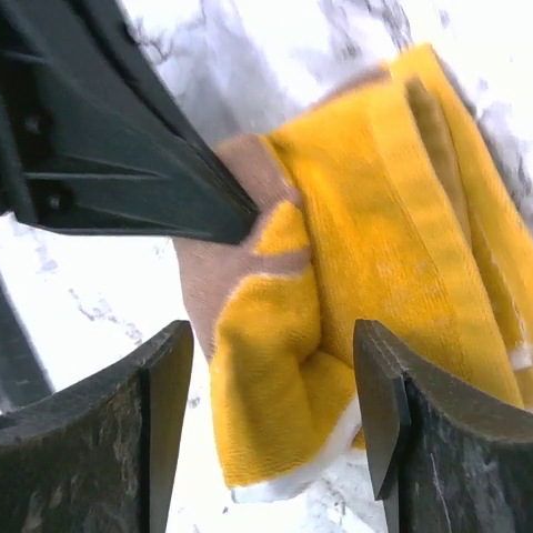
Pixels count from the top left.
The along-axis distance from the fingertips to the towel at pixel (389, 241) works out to thirty-one millimetres.
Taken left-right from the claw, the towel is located thirty-nine millimetres right.
